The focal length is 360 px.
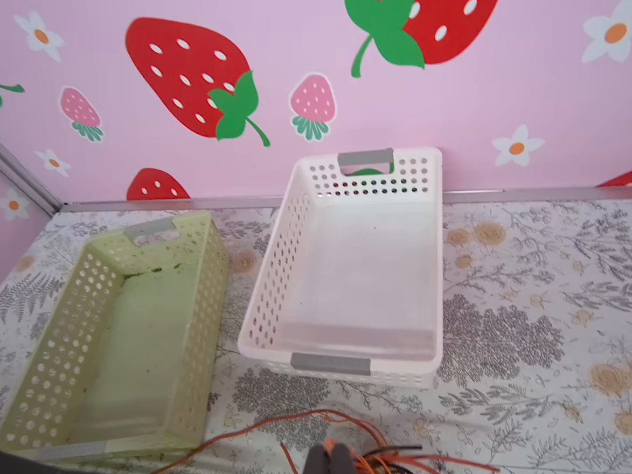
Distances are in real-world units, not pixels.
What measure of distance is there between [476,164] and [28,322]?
75.0cm

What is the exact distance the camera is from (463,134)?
49.6 centimetres

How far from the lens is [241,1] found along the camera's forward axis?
0.446 meters

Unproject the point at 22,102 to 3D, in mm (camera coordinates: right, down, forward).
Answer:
(-491, -210, 644)

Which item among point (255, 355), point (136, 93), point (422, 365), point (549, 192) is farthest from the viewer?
point (136, 93)

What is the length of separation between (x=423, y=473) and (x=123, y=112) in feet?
2.097

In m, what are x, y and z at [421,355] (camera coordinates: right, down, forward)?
(0.121, 0.126, 0.399)

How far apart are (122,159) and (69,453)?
19.25 inches

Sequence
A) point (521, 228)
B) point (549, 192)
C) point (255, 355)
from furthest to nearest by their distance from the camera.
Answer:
point (549, 192) > point (521, 228) > point (255, 355)

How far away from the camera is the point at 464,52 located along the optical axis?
0.424 metres

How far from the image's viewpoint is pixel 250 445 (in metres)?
0.393

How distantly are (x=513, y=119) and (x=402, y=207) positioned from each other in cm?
17.8

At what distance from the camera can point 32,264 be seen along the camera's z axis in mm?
703

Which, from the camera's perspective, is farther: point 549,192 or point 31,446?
point 549,192

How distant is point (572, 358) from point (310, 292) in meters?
0.310

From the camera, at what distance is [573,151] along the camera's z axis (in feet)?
1.556

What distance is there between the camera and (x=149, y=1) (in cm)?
47.4

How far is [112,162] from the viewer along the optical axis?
0.706 meters

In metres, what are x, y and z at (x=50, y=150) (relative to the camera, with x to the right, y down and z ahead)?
(-0.500, -0.151, 0.717)

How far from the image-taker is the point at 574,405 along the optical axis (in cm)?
33.3

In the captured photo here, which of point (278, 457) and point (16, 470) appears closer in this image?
point (16, 470)

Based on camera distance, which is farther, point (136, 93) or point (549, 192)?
point (136, 93)

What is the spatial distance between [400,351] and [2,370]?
596 millimetres
